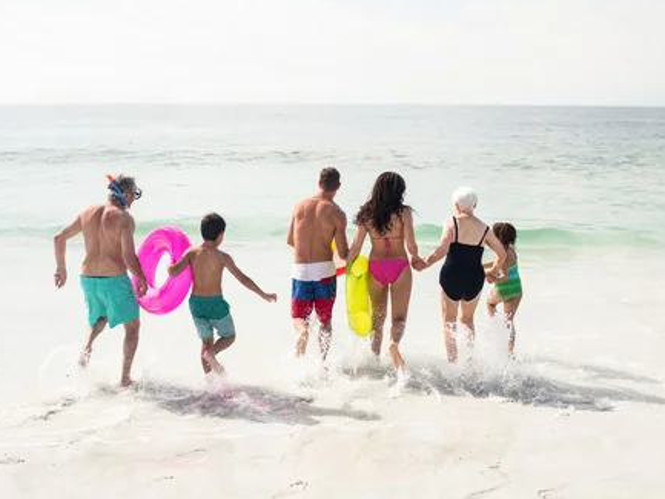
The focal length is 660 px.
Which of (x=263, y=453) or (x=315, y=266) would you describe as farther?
(x=315, y=266)

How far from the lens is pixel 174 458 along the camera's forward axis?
4280mm

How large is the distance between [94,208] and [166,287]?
861 mm

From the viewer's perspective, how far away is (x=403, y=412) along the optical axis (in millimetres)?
4985

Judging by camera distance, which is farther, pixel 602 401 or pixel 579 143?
pixel 579 143

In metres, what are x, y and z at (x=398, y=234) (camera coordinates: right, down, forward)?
(0.56, -0.13, 5.58)

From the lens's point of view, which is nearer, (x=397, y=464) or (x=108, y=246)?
(x=397, y=464)

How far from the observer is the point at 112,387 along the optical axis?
5.52 meters

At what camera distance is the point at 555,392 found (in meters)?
5.45

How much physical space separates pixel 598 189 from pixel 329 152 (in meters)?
15.7

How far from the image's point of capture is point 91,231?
5252 mm

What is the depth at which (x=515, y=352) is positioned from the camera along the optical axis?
6604 mm

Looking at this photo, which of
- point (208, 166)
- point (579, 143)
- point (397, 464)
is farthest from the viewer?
point (579, 143)

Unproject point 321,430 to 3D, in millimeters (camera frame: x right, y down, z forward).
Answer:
(-76, 1285, 4672)

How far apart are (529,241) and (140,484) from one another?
1100cm

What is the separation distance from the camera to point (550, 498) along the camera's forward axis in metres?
3.75

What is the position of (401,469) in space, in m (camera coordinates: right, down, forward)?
(0.43, 1.38, 4.10)

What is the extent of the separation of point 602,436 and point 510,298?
1.83 meters

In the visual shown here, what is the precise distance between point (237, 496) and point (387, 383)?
204 centimetres

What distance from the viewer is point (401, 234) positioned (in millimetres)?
5590

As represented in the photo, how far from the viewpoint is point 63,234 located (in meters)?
5.41

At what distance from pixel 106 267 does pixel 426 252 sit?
9188 millimetres

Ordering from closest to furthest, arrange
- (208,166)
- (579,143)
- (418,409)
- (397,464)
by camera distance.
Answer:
(397,464)
(418,409)
(208,166)
(579,143)
